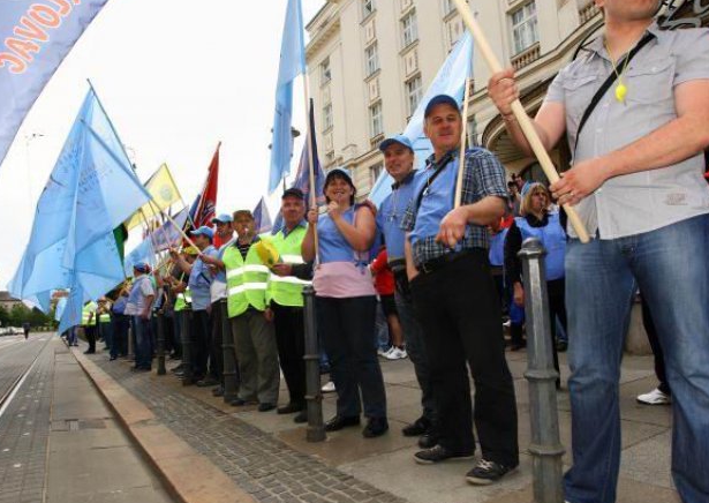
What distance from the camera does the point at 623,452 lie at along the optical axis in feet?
10.4

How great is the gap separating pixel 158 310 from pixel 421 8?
1862 cm

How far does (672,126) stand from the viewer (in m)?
1.94

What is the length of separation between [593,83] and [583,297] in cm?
88

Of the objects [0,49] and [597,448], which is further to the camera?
[0,49]

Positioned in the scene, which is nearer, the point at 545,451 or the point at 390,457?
the point at 545,451

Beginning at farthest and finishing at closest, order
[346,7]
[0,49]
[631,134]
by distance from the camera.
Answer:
[346,7] > [0,49] > [631,134]

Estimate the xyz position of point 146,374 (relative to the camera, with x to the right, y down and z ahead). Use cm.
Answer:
(-371, 219, 983)

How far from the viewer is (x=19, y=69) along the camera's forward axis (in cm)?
328

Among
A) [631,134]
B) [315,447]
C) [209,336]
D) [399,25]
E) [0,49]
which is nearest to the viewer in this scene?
[631,134]

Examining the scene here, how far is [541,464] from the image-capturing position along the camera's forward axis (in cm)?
220

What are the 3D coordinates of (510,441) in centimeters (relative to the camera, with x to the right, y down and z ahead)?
(81, 99, 291)

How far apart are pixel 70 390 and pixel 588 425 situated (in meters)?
9.02

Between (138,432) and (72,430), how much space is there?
1.32m

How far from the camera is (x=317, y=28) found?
3289 cm

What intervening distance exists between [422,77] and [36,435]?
20.9 m

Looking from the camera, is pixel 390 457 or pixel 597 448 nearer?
pixel 597 448

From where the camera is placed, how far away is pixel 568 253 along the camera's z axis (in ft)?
7.75

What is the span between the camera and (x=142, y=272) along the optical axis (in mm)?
11675

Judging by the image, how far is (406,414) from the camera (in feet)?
15.4

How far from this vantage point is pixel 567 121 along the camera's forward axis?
7.97ft

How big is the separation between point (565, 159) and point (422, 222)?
1467 cm

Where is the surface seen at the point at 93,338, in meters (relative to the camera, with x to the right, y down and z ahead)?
(-9.09, 3.04, 19.17)
